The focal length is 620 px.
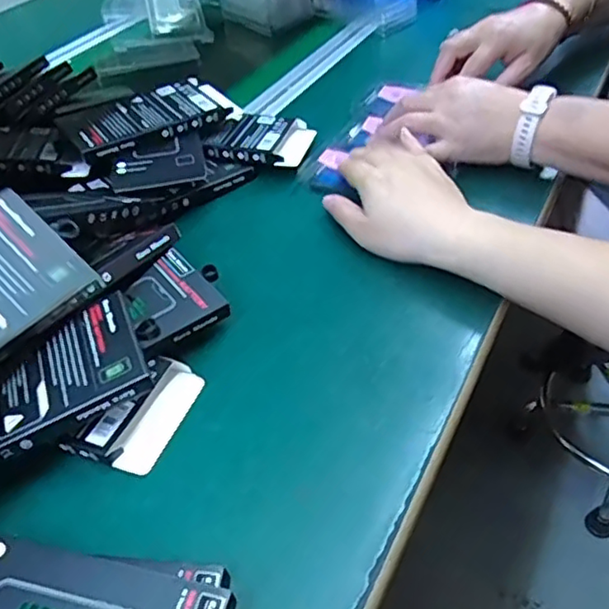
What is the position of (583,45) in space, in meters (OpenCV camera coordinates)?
(0.293, -0.271, 0.650)

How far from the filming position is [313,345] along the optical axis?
0.420m

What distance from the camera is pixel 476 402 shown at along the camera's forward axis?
45.48 inches

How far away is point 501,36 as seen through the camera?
0.612m

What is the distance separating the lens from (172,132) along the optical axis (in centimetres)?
54.5

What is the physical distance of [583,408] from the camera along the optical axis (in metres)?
1.081

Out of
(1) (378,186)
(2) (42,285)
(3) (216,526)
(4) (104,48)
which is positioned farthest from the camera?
(4) (104,48)

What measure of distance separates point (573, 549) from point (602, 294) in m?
0.780

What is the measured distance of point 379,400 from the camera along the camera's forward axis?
1.242 feet

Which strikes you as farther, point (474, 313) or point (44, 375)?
point (474, 313)

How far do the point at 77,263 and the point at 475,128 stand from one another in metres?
0.348

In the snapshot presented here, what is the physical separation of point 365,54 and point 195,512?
646 millimetres

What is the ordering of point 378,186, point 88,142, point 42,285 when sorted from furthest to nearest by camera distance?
point 88,142, point 378,186, point 42,285

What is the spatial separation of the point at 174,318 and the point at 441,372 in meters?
0.175

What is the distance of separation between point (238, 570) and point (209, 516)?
0.114 feet

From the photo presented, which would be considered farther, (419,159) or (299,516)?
(419,159)

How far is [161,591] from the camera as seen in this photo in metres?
0.277

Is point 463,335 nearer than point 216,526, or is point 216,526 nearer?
point 216,526

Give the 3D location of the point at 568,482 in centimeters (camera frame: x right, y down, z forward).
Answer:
(46.5, 31.3, 109.1)

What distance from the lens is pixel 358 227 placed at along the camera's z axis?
47.4cm

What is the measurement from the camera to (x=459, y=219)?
43.9cm

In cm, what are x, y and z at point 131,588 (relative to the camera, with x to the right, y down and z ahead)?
(-7.8, 12.8, 27.9)

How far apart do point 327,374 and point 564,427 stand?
85.2cm
